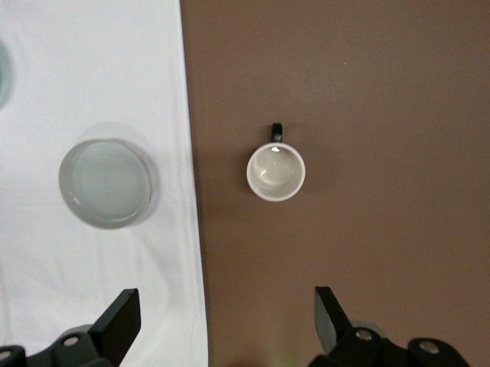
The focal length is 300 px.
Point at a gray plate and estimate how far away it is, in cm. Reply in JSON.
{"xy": [104, 183], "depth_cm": 59.4}
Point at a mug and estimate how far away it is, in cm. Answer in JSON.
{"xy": [276, 173], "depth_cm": 56.7}
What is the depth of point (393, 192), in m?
0.564
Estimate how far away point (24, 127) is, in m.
0.586
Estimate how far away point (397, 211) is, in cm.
57.2
